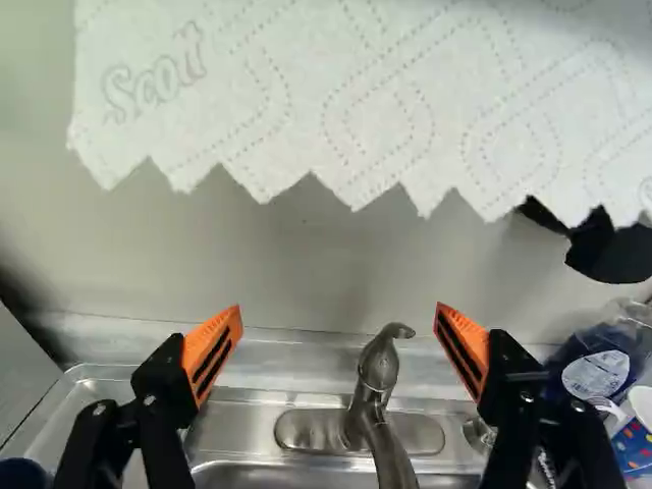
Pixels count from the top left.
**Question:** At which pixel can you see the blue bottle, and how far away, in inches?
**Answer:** (596,368), 13.6 inches

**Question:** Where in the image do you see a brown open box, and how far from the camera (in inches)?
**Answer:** Brown open box not visible.

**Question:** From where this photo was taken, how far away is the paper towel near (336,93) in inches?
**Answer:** 2.5

